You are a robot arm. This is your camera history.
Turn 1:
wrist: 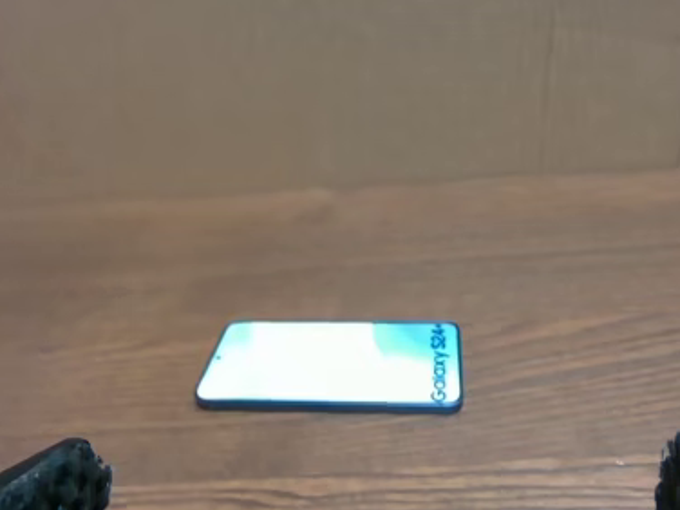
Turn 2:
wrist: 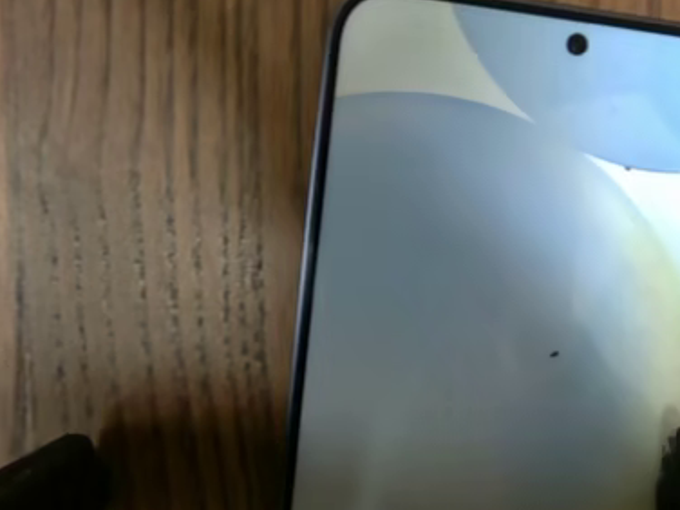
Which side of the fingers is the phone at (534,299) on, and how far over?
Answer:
right: 2.6 centimeters
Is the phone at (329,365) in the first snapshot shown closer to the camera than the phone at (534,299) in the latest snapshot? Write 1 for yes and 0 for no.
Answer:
0
